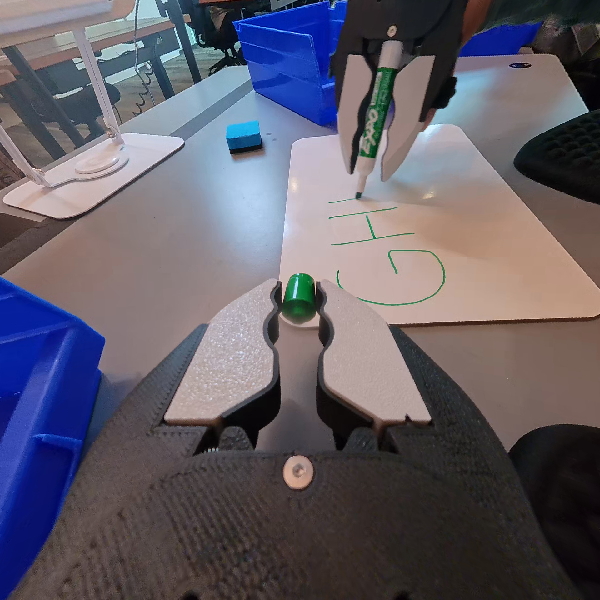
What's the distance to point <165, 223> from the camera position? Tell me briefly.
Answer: Estimated at 283 millimetres.
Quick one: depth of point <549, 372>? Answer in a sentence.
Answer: Its depth is about 150 millimetres.
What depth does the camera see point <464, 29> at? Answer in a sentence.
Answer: It's roughly 203 millimetres from the lens.
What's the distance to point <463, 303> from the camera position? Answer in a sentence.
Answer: I'd say 183 millimetres.
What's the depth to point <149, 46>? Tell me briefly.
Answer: About 1527 millimetres from the camera.
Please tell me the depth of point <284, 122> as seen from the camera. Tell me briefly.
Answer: Maybe 425 millimetres.
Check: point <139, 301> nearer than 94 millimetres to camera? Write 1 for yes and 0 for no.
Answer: 0
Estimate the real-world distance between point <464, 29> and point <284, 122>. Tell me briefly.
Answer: Around 285 millimetres.
